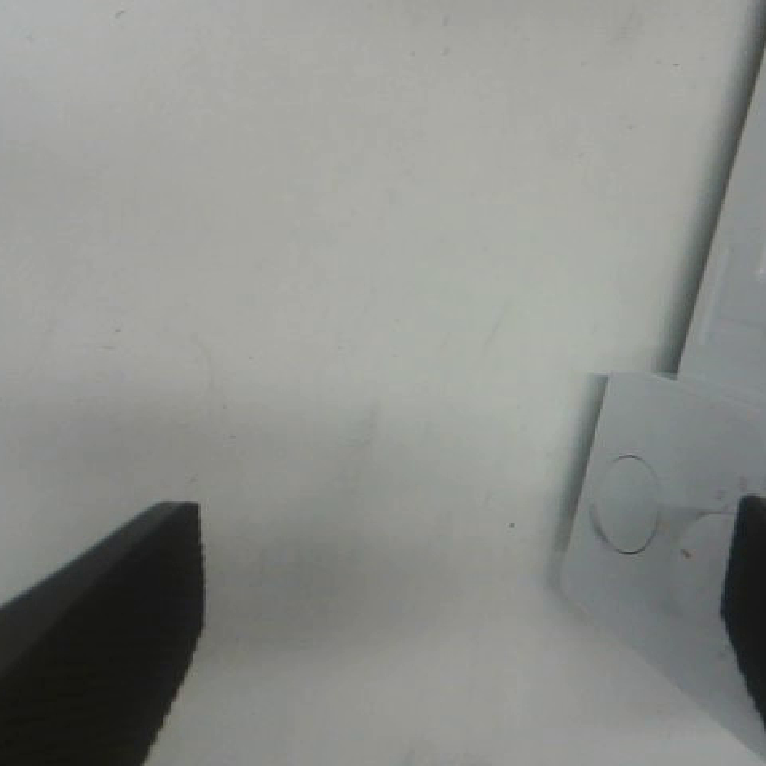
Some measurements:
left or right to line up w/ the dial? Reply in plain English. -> Right.
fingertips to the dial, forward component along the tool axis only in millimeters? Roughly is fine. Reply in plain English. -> Roughly 155 millimetres.
